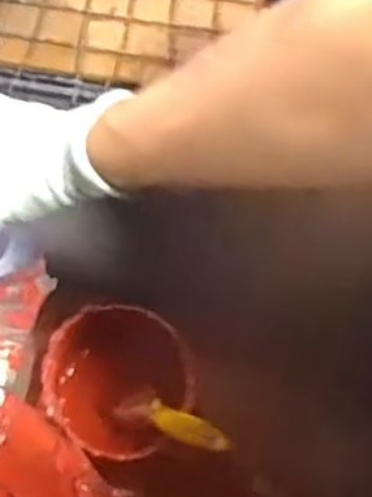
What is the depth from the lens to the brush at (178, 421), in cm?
61.8
